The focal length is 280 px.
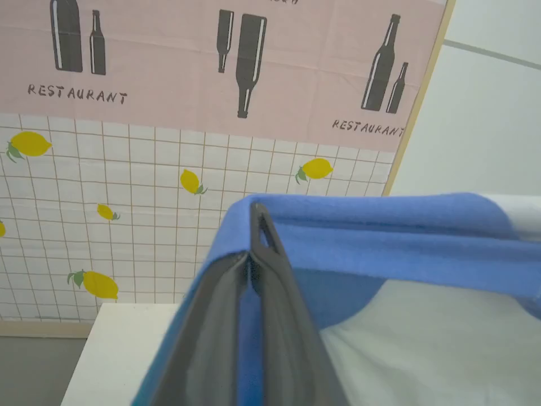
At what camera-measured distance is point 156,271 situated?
690 mm

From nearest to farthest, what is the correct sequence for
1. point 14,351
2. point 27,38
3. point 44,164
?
point 27,38 < point 44,164 < point 14,351

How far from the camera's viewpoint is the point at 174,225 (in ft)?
2.113

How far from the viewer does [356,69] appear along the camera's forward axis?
1.936ft

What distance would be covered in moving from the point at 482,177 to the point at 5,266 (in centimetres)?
142.8

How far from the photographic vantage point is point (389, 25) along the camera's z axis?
0.565m

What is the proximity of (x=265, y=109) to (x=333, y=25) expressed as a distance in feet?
0.667

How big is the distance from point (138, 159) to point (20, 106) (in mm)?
233

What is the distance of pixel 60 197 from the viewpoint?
1.803ft

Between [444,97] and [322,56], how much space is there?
0.467 meters

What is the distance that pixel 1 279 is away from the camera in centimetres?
59.9

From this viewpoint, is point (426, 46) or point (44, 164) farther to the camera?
point (426, 46)

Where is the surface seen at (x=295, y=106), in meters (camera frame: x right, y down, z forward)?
(0.051, -0.205, 0.591)

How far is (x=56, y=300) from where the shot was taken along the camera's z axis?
2.169ft

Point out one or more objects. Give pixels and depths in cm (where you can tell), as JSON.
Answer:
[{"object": "garment", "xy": [414, 242]}, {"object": "lemon-print grid", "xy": [47, 214], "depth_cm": 55.8}]

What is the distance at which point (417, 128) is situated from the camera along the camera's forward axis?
2.791ft

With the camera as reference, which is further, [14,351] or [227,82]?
[14,351]

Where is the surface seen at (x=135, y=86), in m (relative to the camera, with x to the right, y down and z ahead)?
(-0.256, -0.222, 0.494)
